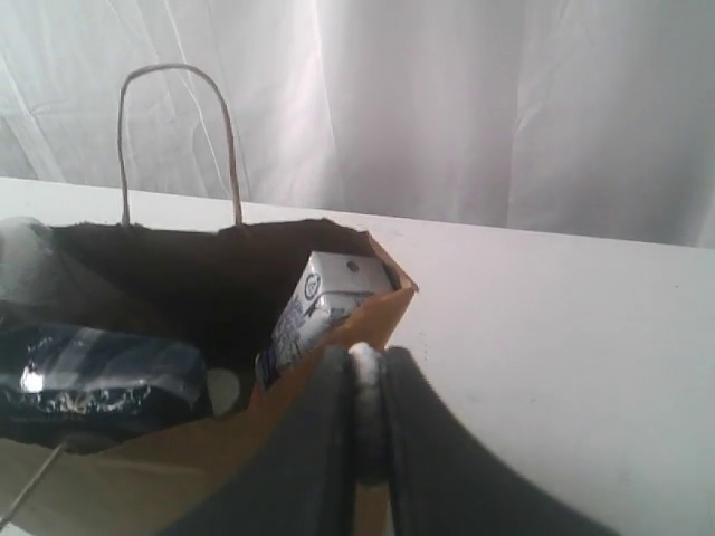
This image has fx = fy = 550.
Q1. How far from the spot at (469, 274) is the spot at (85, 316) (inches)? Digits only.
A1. 17.1

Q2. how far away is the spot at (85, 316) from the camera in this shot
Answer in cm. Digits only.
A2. 31.1

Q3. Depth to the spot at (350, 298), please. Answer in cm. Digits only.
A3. 27.8

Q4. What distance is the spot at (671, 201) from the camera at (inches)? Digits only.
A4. 28.1

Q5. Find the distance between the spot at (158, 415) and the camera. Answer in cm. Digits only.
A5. 21.3

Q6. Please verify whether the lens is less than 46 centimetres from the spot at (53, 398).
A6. yes

